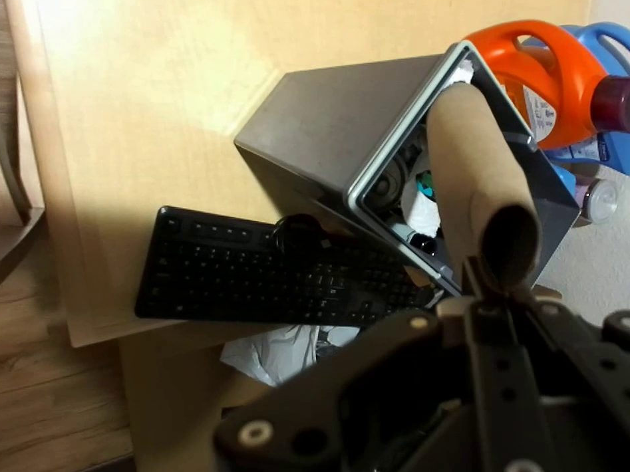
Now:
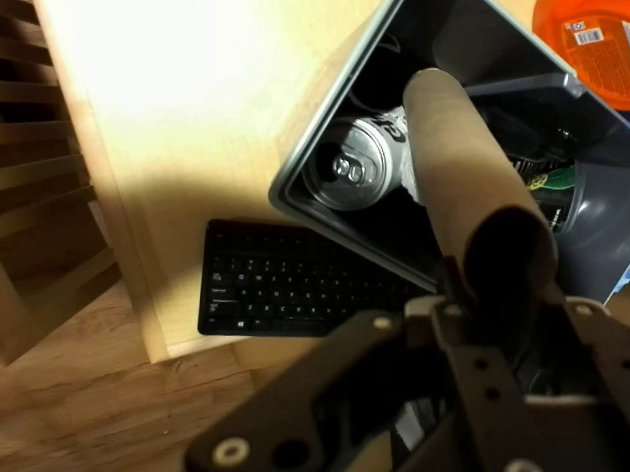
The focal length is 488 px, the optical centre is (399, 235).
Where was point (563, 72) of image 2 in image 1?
[526, 131]
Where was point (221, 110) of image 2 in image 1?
[184, 103]
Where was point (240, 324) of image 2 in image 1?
[179, 308]
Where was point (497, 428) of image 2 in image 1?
on the gripper
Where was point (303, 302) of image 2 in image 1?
[240, 289]
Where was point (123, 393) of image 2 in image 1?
out of view
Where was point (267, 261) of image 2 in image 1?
[213, 249]
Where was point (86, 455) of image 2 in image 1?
out of view
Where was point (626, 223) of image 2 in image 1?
[543, 236]
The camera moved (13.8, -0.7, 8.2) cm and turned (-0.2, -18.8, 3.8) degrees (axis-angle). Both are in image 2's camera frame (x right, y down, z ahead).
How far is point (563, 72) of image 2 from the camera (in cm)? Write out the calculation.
Match in image 1: (526, 131)
Lens distortion: small
With the camera's turn undone = (526, 131) rotated by (0.2, 18.8, -3.8) degrees = (712, 97)
Shift in x = 712 − 563 = 149 px
Pixels from centre = 712 − 399 = 313 px
Depth = (focal length × move right − pixels from centre × move ahead) ÷ shift = (488 × 13.8 − 313 × 8.2) ÷ 149 = (6734.4 − 2566.6) ÷ 149 = 4167.8 ÷ 149 = 28.0 cm
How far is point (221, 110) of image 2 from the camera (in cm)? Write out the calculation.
Match in image 1: (184, 103)
Lens distortion: small
With the camera's turn undone = (184, 103) rotated by (0.2, 18.8, -3.8) degrees = (349, 121)
Shift in x = 349 − 221 = 128 px
Pixels from centre = 349 − 399 = -50 px
Depth = (focal length × move right − pixels from centre × move ahead) ÷ shift = (488 × 13.8 − (-50) × 8.2) ÷ 128 = (6734.4 − (-410)) ÷ 128 = 7144.4 ÷ 128 = 55.8 cm
